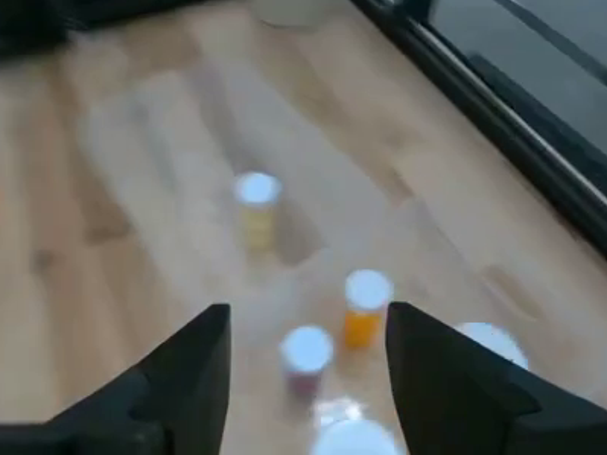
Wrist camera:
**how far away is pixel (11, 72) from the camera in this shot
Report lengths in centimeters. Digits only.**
49.0

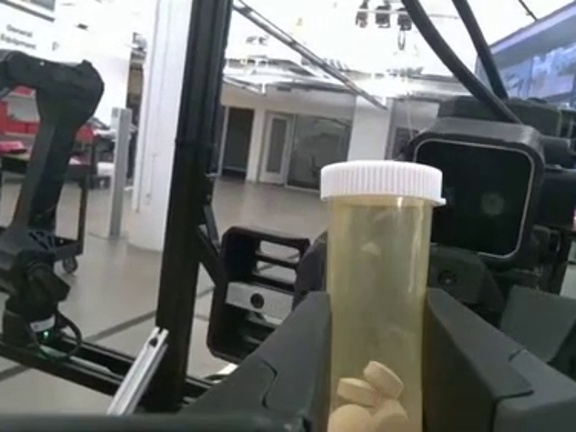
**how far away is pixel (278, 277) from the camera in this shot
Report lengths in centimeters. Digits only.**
21.7

